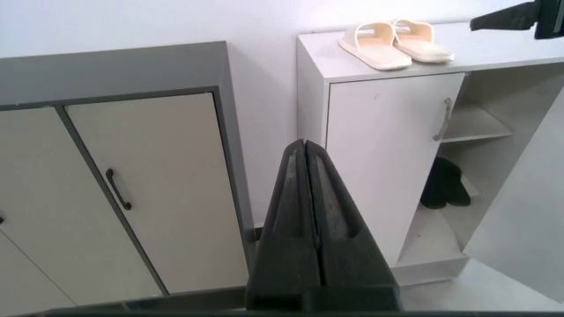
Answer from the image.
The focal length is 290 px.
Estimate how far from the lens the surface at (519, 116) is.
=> 0.538 m
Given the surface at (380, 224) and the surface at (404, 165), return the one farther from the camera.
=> the surface at (380, 224)
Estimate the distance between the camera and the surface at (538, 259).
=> 0.613 m
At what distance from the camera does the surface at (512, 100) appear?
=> 0.551 m
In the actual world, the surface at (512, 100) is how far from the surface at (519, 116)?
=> 0.036 m
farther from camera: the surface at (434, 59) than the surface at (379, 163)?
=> no
